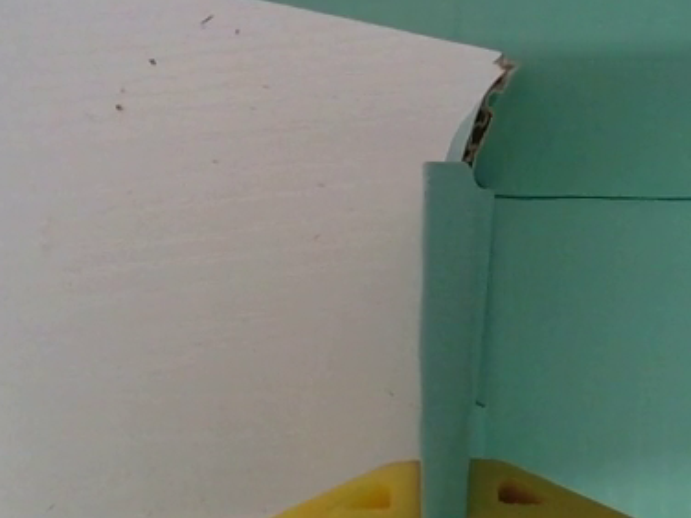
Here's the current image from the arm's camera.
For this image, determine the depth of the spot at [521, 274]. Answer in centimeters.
10.5

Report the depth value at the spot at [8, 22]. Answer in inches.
4.4

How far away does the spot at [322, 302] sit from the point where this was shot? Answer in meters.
0.111

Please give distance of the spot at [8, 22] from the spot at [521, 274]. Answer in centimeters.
8.5

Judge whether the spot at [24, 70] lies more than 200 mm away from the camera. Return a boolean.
false

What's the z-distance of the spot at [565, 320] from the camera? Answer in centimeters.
10.4

